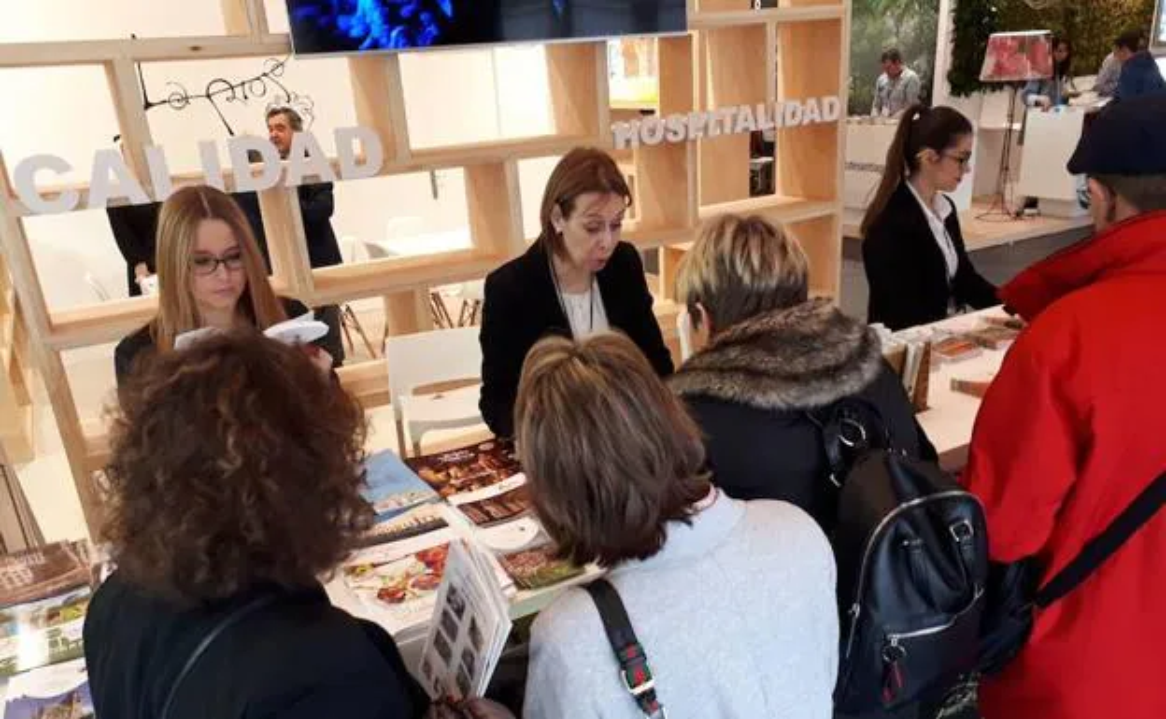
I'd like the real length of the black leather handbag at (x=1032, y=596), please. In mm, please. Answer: 358 millimeters
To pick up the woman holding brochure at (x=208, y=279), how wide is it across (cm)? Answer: 37.4 centimeters
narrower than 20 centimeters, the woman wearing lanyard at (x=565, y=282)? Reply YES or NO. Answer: NO
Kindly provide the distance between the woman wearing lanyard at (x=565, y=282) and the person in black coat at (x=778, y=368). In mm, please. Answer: 917 millimeters
